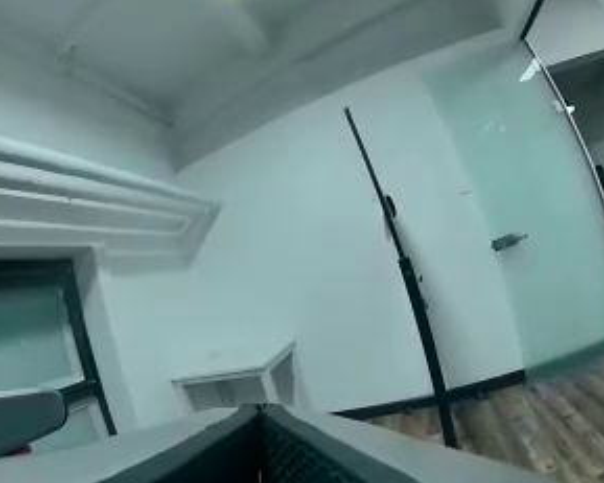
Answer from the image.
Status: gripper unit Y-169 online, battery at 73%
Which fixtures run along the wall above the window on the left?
White pipes
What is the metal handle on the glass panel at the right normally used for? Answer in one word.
Opening
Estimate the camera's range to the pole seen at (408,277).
I'd estimate 1.04 m.
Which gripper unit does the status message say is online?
Y-169
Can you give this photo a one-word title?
Indoors
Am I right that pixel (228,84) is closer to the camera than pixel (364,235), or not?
No
